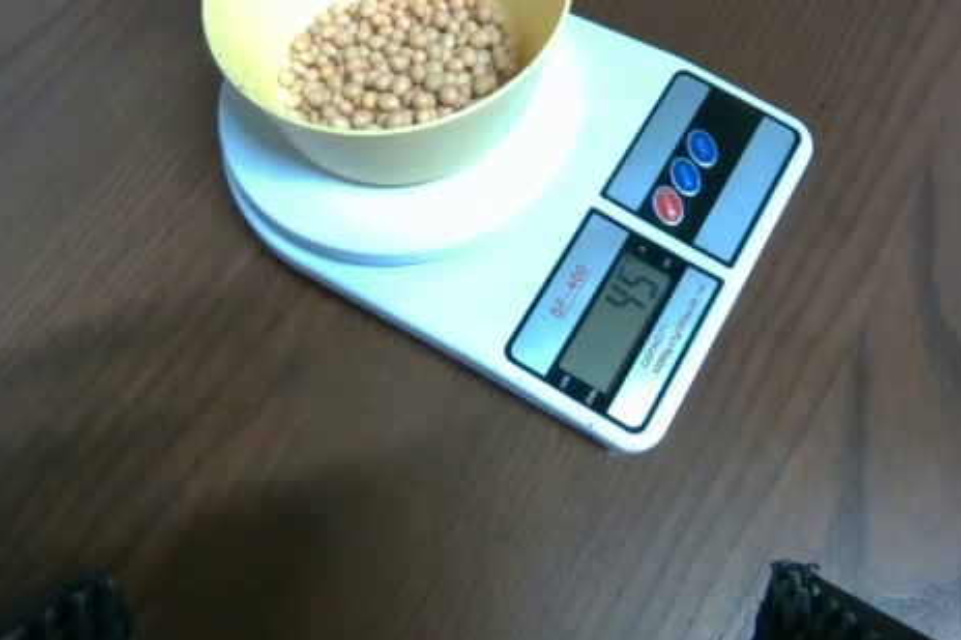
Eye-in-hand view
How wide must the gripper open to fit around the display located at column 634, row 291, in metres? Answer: about 0.020 m
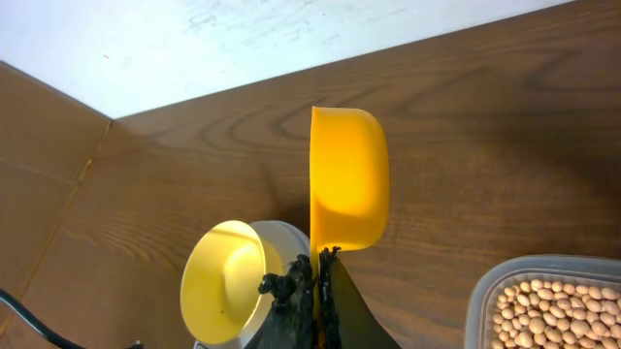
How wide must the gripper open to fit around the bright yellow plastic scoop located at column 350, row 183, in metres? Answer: about 0.026 m
